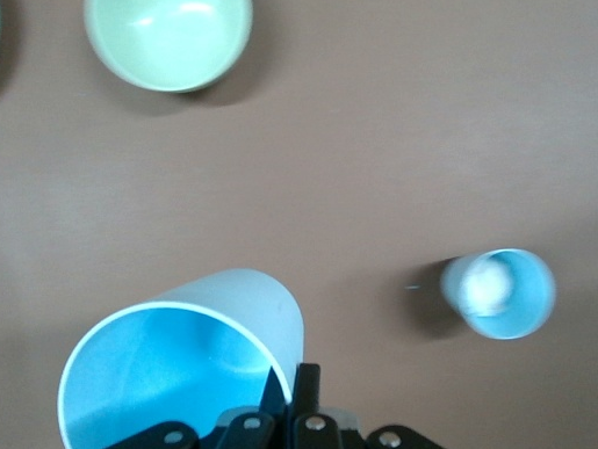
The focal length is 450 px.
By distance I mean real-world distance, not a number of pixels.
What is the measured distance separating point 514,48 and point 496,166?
0.399 ft

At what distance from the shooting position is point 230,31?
0.419 metres

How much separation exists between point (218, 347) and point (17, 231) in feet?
1.105

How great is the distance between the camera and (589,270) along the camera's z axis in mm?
447

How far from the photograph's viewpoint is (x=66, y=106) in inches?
17.67

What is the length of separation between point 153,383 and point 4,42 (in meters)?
0.428

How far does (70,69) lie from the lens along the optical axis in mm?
449

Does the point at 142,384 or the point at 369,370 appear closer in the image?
the point at 142,384

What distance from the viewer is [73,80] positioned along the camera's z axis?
1.472 feet

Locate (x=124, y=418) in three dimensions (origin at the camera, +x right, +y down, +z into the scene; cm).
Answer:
(-6.0, 6.7, 15.5)

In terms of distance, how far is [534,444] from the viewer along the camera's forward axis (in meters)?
0.449

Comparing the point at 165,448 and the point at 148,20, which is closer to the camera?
the point at 165,448

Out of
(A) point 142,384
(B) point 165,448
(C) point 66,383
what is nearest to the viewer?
(B) point 165,448

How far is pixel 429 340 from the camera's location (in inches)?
17.65

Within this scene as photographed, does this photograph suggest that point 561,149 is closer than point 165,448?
No

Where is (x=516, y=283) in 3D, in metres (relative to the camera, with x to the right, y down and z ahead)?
(0.203, 0.055, 0.407)

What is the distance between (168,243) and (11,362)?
0.637ft

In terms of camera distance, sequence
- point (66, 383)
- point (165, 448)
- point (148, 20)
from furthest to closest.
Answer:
point (148, 20)
point (66, 383)
point (165, 448)

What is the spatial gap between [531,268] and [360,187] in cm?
17.4

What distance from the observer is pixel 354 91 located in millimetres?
447

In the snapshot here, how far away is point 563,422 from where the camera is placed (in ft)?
1.470

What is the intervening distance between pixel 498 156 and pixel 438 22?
0.483ft

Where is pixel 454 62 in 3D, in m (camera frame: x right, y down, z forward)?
(0.157, -0.163, 0.447)
